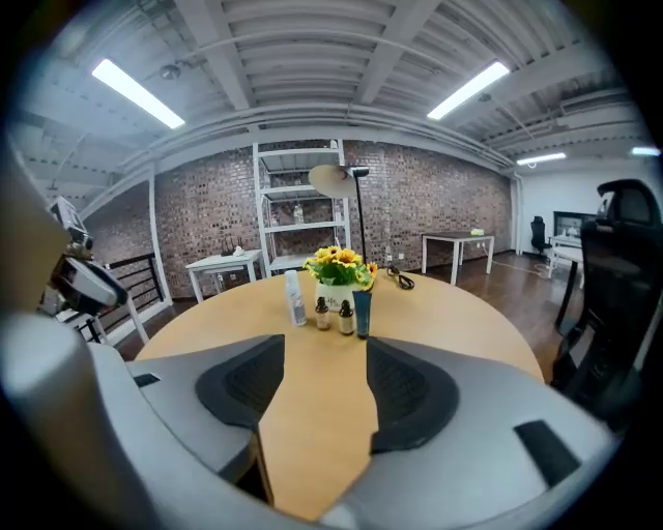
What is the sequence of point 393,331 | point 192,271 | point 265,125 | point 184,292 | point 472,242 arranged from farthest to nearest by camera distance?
1. point 472,242
2. point 184,292
3. point 265,125
4. point 192,271
5. point 393,331

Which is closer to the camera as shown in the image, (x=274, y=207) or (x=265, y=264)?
(x=265, y=264)

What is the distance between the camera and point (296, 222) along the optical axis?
181.4 centimetres

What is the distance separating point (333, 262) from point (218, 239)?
253.1 cm

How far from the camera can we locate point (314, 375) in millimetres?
231

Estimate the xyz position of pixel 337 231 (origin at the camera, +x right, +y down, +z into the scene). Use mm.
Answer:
(141, -427, 2370)

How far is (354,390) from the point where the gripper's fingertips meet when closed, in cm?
17.9

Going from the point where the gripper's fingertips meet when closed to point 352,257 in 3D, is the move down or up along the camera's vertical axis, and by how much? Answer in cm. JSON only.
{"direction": "up", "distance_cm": 5.8}

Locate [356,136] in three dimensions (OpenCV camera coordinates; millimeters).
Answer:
(472, -2010, 2145)

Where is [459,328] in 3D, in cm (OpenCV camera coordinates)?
(30.1, 16.0, 27.9)

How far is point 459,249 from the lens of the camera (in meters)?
2.789

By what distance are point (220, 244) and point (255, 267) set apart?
69.2cm

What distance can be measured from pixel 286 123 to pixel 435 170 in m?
2.811

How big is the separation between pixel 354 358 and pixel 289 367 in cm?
12.2

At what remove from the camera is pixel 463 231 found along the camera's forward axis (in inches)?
107.67

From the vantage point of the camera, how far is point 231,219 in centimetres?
216.2

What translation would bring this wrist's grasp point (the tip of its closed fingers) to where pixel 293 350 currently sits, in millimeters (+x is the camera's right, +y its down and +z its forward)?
(-64, 137, 188)

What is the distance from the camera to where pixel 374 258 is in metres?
2.567

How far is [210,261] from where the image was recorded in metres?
1.654

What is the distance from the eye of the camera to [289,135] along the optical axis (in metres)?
2.013

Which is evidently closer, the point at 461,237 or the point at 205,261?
the point at 205,261

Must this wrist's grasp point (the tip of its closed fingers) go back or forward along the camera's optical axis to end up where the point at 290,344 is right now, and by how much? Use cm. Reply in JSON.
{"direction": "forward", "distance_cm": 20.8}

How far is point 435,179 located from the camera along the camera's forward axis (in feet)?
8.138

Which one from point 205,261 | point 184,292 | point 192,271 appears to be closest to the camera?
point 192,271

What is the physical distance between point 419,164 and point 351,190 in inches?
115.58

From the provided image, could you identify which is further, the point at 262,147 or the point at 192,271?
the point at 262,147

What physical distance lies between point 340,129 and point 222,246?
2.666 meters
